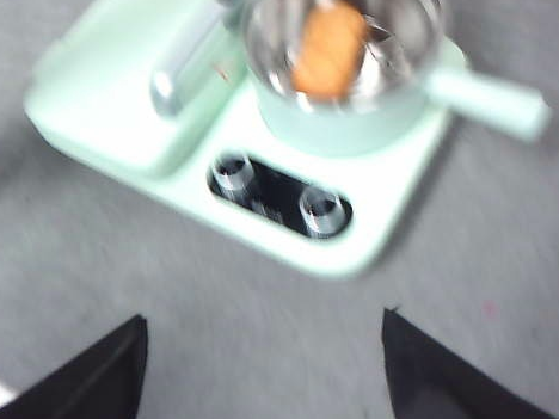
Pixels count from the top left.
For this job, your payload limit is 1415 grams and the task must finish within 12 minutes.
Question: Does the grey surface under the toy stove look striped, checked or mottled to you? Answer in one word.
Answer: Mottled

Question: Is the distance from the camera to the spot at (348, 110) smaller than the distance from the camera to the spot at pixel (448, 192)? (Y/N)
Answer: Y

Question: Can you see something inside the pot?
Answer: Yes, there is an orange-brown item inside the pot.

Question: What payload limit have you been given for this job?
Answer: My payload limit for this job is 1415 grams.

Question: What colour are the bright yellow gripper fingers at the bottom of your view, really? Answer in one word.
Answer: Black

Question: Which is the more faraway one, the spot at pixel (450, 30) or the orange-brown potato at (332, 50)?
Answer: the spot at pixel (450, 30)

